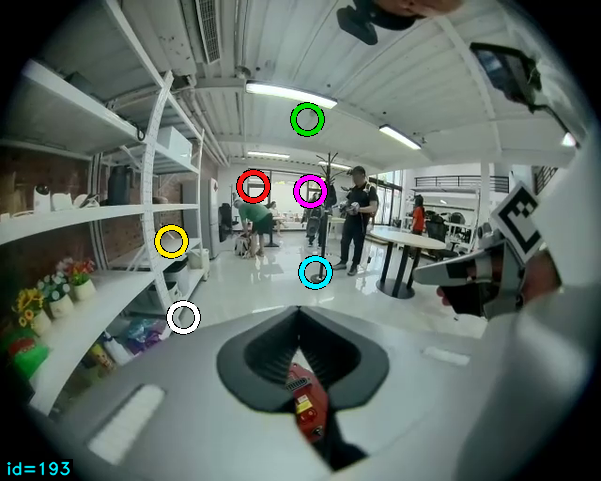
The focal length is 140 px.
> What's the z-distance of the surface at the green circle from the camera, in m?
2.36 m
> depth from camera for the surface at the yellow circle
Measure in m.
1.29 m
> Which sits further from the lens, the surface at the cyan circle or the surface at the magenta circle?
the surface at the magenta circle
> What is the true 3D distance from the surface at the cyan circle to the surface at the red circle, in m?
3.85 m
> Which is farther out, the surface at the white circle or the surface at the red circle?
the surface at the red circle
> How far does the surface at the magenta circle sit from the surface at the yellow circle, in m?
4.56 m
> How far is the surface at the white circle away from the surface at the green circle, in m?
3.62 m
